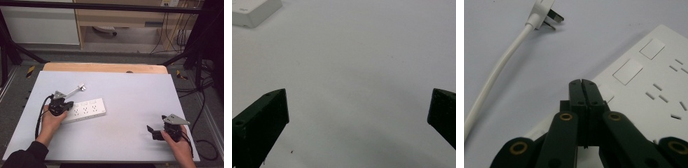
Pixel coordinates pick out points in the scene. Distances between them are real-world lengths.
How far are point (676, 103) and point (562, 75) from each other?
10.2cm

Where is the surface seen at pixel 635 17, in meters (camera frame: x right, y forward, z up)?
(0.086, 0.227, 0.097)

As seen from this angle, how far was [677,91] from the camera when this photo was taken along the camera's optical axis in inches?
5.27

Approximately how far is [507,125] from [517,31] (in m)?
0.114

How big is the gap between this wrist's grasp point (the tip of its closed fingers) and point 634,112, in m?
0.044

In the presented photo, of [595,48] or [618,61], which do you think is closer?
[618,61]

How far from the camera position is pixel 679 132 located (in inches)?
4.53

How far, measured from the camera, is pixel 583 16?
0.213 meters

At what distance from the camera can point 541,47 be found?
17.2 cm

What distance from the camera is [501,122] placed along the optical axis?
123mm

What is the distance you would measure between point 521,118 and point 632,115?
8.9 cm

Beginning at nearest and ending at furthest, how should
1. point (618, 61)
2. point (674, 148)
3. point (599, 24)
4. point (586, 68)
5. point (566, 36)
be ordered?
point (674, 148), point (618, 61), point (586, 68), point (566, 36), point (599, 24)

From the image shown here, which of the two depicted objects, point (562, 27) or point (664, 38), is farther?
point (562, 27)

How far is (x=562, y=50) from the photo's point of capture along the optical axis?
0.570ft

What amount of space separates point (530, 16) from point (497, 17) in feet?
0.195

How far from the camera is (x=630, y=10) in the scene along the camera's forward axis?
0.236 m

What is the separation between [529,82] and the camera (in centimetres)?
14.6

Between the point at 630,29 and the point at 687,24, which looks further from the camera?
the point at 687,24

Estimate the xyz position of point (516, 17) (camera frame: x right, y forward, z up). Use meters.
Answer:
(-0.078, 0.193, 0.088)

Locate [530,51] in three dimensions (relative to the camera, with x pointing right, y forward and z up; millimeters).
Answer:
(-51, 167, 36)

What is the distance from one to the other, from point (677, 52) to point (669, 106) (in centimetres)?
6.8

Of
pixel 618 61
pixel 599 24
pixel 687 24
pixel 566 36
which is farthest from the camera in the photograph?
pixel 687 24

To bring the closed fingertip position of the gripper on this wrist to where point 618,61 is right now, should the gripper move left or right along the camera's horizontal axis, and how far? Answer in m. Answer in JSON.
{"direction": "right", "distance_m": 0.037}

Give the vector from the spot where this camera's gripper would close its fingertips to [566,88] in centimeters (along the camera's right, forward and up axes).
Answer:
(-1.1, 3.4, 0.3)

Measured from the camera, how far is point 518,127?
123 millimetres

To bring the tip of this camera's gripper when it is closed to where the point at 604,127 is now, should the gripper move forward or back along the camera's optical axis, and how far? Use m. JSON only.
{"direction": "back", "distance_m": 0.043}
